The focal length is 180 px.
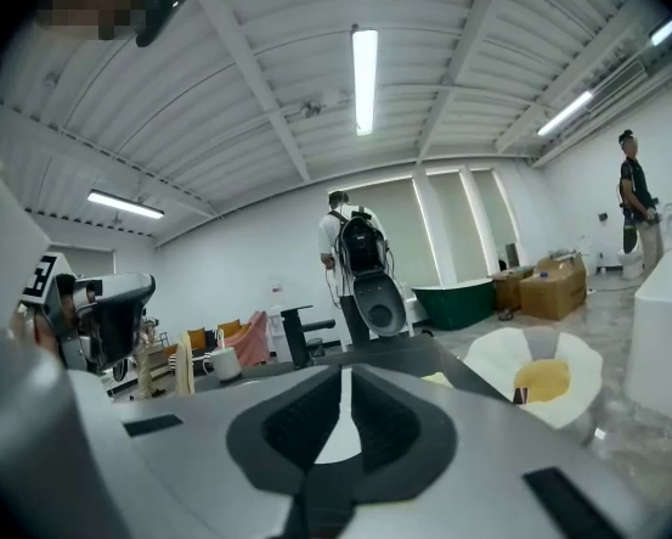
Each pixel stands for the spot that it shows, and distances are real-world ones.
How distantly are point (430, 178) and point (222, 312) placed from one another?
447.0cm

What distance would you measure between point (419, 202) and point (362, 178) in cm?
108.3

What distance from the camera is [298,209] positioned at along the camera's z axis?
302.2cm

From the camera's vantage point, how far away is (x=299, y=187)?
10.015 ft

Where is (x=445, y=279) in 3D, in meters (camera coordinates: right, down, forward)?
(1.788, 0.153, 2.695)

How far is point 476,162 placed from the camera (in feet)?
8.852

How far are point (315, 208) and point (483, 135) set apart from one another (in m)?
3.283

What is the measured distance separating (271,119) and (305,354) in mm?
2102

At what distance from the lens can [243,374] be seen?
55.7cm

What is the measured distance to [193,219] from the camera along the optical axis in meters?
3.074

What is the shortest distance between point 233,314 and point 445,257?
147.72 inches

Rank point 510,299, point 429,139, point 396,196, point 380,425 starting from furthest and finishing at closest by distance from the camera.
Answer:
1. point 396,196
2. point 429,139
3. point 510,299
4. point 380,425

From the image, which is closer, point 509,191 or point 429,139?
point 429,139

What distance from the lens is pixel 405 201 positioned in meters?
2.942

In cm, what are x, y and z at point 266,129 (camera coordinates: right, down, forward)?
(-83.5, -163.9, 181.1)

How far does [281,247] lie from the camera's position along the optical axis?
2.992 metres

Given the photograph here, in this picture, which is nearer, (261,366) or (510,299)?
(261,366)

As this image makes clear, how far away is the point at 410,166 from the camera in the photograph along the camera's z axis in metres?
2.888

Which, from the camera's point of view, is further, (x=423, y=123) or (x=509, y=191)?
(x=509, y=191)

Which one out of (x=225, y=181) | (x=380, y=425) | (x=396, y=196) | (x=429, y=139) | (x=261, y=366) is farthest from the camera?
(x=396, y=196)

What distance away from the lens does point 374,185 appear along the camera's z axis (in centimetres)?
299.7

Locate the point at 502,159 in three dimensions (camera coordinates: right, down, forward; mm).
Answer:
(3381, -2319, 2596)

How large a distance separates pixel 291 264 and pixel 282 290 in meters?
0.443
